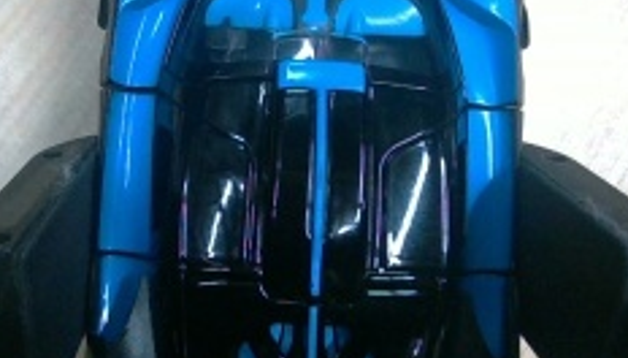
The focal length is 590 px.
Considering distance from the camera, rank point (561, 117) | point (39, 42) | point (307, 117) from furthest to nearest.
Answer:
point (561, 117), point (39, 42), point (307, 117)

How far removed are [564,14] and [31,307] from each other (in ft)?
0.412

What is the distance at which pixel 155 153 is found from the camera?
0.262 feet

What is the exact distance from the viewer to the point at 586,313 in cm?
7.7

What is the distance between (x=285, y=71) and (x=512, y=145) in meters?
0.034

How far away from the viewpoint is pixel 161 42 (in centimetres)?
8.0

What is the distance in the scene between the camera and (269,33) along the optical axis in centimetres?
7.9

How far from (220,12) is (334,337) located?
0.046m

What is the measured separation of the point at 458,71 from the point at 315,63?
0.021m

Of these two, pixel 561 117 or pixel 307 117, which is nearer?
pixel 307 117

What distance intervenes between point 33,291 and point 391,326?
4.4 cm

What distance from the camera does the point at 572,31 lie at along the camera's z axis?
0.451ft

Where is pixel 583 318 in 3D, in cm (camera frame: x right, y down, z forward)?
(3.3, 1.7, 7.7)

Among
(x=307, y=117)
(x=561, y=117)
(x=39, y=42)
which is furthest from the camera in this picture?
(x=561, y=117)

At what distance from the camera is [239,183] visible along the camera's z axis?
0.076 m

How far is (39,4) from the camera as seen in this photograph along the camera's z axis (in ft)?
0.374

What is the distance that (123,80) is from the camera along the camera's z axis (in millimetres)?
80

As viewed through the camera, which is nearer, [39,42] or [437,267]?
[437,267]

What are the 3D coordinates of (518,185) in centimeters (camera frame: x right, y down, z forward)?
(2.9, 0.1, 8.8)

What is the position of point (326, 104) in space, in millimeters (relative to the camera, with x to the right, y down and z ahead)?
(1, -10, 76)

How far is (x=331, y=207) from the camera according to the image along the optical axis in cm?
7.6

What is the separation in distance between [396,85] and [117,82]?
0.038 metres
